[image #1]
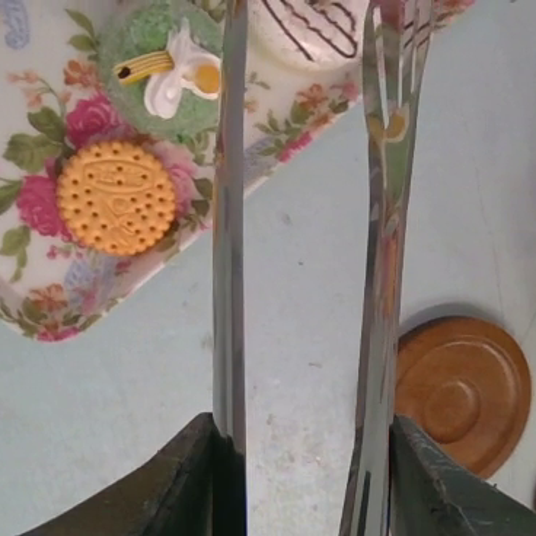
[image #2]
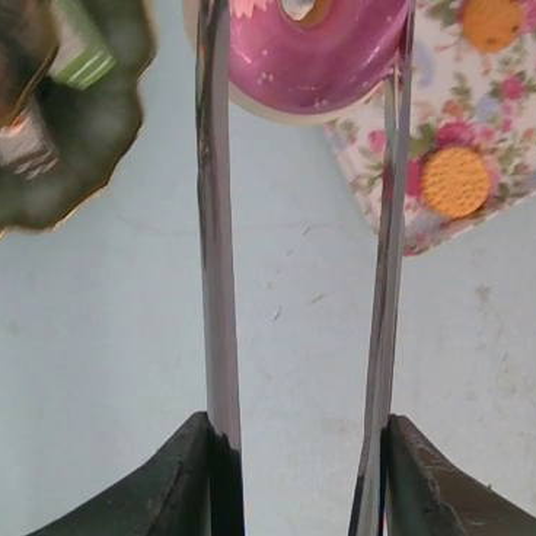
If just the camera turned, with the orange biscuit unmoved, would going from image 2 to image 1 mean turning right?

yes

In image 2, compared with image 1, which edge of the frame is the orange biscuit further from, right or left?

left

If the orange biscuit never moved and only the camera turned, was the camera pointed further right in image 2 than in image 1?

no

